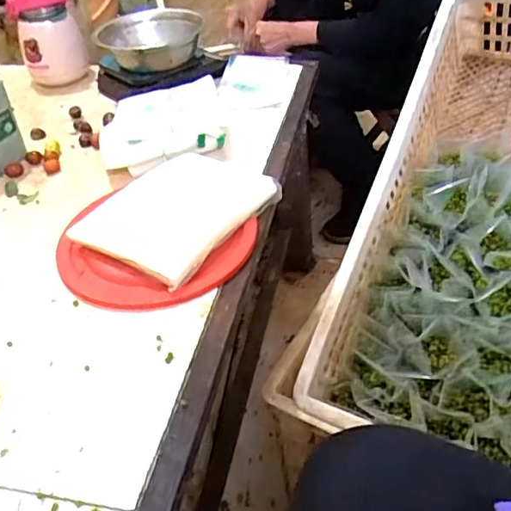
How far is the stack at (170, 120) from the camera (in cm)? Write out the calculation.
Opposite edges: (99, 149), (221, 114)
Physical size ≈ 18.6 cm
Size in the image = sqrt((221 - 99)^2 + (149 - 114)^2) = 127 px
Focal length ≈ 560 px
Distance from the camera = focal length * physical size / size in the image = 560 * 18.6 / 127 = 82.0 cm
